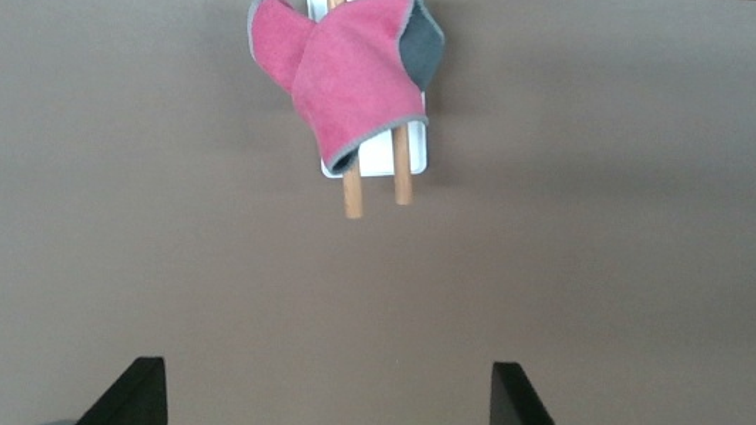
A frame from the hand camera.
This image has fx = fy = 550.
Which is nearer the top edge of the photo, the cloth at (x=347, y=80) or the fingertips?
the cloth at (x=347, y=80)
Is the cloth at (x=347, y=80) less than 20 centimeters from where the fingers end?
no
